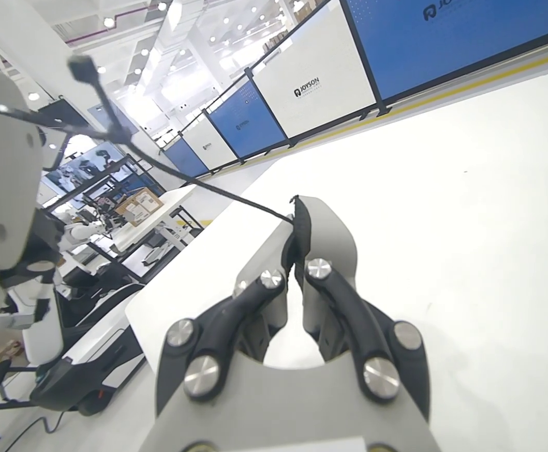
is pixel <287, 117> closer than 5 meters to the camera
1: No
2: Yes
2
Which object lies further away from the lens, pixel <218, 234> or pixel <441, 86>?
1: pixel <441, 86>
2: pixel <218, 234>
1
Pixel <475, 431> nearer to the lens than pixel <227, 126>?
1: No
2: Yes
2
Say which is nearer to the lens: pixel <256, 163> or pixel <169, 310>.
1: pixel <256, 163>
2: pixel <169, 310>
2
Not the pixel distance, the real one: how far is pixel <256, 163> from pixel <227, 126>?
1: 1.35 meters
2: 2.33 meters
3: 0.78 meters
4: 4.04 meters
3
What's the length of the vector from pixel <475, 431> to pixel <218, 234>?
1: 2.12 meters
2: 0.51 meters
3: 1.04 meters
2
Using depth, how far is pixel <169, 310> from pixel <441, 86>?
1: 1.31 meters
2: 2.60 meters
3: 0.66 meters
2
